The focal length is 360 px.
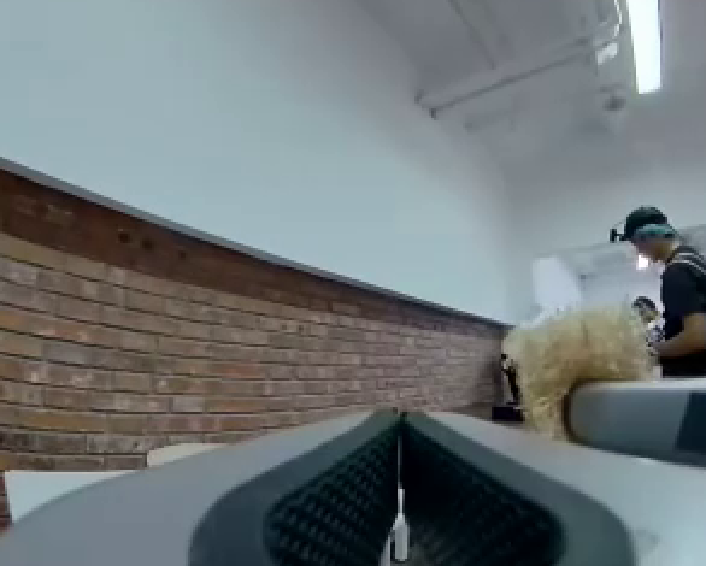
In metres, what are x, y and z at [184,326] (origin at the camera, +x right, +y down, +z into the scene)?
(-0.552, 0.149, 1.165)

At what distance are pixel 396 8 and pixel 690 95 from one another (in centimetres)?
312.5

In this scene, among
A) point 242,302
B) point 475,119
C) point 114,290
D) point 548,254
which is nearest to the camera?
point 114,290

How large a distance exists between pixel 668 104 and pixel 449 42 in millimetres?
2503

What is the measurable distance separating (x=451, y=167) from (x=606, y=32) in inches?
55.15

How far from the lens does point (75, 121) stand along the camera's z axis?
2.624ft

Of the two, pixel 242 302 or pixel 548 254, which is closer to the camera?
pixel 242 302

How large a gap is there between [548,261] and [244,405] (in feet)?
11.070

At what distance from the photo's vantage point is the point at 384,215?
72.53 inches

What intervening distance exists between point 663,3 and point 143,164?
3328mm

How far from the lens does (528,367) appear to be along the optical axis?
0.129 m

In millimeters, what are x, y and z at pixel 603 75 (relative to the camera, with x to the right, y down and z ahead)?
(1781, -1456, 1971)

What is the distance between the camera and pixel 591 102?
8.279 feet

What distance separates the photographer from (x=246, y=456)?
0.272 feet

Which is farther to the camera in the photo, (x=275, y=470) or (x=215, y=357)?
(x=215, y=357)

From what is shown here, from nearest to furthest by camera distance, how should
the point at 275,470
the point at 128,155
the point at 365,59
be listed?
1. the point at 275,470
2. the point at 128,155
3. the point at 365,59

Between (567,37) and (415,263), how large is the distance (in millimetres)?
1664

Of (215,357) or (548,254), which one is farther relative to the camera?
(548,254)

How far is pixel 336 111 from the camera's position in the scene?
162.3cm

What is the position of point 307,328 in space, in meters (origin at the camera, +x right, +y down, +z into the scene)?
(-0.196, 0.197, 1.568)

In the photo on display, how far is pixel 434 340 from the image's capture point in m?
2.406

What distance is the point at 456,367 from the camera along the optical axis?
8.579 ft

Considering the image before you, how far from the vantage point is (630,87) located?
78.21 inches
